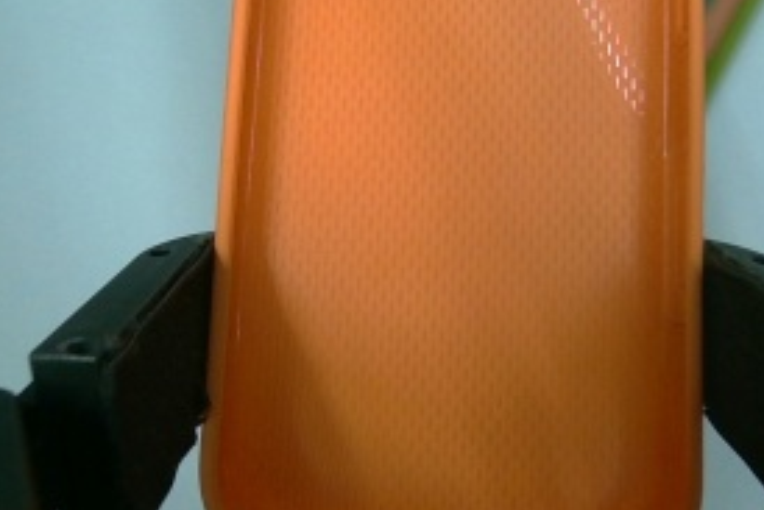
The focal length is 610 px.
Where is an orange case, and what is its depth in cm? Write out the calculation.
Pixel: (458, 413)
Edges: (218, 220), (697, 224)
Span in pixels = √((697 - 218)² + (224 - 220)²) = 479 px
Physical span ≈ 6.6 cm
Distance from the camera = focal length × physical span / span in pixels = 610 × 6.6 / 479 = 8.4 cm
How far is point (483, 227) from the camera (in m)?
0.086
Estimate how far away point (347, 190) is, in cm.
8.7
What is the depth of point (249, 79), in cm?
8.7
